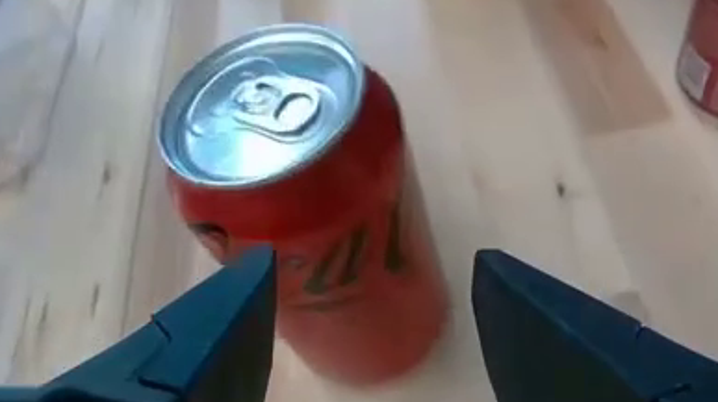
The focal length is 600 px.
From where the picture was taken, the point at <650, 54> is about 28.6 cm away.
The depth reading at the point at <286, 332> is 18.5 cm.
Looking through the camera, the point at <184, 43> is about 37.6 cm away.
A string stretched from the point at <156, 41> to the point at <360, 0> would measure 13.8 cm.
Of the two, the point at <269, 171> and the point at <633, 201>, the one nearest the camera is the point at <269, 171>.
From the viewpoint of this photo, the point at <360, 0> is 36.0 cm away.
